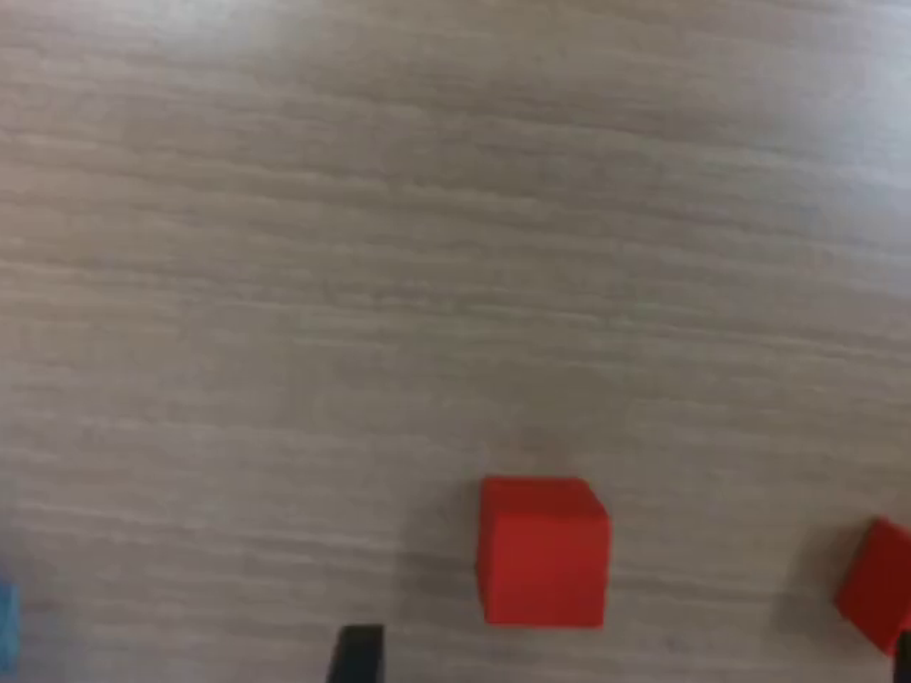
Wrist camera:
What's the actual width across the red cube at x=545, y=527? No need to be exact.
Roughly 1in
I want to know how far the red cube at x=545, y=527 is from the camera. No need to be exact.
Roughly 7in
